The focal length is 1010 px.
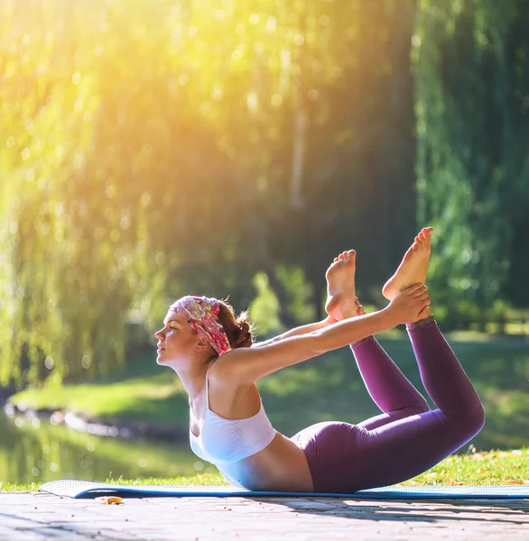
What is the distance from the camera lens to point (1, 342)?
1419cm

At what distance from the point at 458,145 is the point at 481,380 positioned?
6671 millimetres

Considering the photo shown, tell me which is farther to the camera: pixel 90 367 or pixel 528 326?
pixel 528 326

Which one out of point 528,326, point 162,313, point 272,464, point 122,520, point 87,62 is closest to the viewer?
point 122,520

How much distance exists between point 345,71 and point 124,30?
3.73 m

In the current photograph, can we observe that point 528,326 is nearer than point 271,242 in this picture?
No

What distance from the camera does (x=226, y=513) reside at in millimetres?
3672

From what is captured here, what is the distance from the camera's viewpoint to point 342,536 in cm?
311

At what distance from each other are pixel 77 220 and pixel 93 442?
16.3 feet

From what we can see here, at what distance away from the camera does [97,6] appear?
1327cm

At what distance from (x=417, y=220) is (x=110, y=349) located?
5215 mm

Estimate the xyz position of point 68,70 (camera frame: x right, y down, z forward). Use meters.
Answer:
(-2.61, -2.66, 13.48)

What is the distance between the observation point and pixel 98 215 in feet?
46.3

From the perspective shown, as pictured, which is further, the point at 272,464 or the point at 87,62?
the point at 87,62

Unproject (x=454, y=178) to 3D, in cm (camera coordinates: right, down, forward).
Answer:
(227, -110, 1209)

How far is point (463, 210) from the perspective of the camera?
12.1 meters

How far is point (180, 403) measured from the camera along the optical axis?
19500 millimetres

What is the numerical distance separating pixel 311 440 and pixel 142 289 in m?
11.3

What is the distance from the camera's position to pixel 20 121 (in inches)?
531

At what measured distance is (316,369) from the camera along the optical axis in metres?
19.4

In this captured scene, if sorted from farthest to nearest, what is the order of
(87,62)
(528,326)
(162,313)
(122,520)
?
1. (528,326)
2. (162,313)
3. (87,62)
4. (122,520)

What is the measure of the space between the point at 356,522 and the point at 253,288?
14.7 m

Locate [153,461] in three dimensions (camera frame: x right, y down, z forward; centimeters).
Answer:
(-162, 279, 1481)
